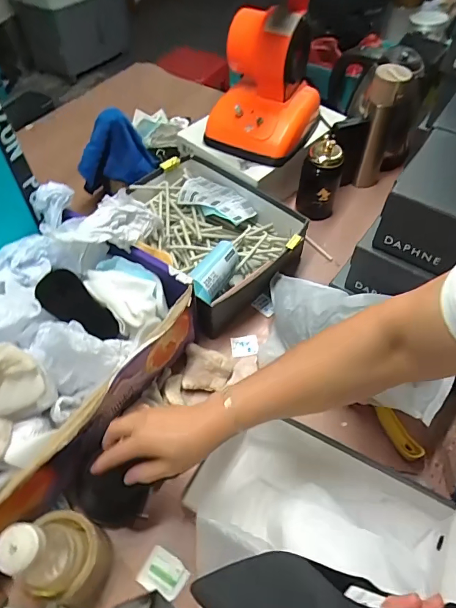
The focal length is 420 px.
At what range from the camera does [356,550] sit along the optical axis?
41.6 cm

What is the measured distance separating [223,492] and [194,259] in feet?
1.240

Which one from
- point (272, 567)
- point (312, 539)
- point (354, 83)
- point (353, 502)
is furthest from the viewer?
point (354, 83)

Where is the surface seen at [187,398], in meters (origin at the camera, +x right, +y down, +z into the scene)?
(-0.062, 0.145, 0.642)

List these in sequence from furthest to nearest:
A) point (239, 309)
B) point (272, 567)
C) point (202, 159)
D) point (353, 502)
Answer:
point (202, 159)
point (239, 309)
point (353, 502)
point (272, 567)

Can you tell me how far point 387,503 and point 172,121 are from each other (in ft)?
2.747

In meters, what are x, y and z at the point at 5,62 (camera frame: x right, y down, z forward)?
(-1.184, -1.282, 2.228)

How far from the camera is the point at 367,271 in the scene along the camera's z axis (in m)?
0.586

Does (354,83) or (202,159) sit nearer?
(202,159)

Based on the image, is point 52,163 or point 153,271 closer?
point 153,271

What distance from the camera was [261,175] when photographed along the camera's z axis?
808 mm

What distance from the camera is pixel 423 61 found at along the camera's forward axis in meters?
0.839

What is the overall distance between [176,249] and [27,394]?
354 mm

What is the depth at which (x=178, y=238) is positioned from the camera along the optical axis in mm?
763

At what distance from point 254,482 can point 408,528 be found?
0.200 meters

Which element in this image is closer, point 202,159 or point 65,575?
point 65,575

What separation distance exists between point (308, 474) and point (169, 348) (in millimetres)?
263

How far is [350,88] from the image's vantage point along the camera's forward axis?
91.8cm

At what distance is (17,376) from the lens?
1.557 feet

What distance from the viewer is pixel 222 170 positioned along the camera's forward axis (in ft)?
2.685

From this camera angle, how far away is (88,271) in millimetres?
595

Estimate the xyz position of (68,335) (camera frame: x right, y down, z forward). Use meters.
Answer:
(-0.179, 0.035, 0.471)

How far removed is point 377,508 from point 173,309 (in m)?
0.378
